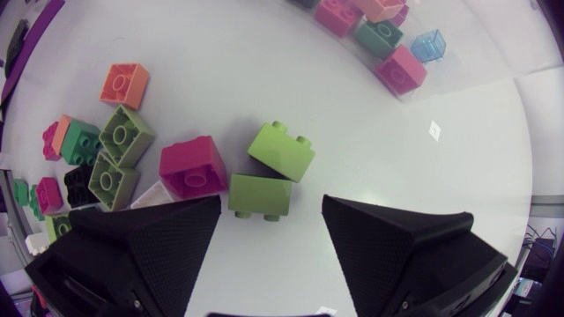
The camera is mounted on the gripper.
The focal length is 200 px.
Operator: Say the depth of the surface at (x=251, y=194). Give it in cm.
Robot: 10.0 cm
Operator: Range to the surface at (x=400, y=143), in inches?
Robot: 5.6 in
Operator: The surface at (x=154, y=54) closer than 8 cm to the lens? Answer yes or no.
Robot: no
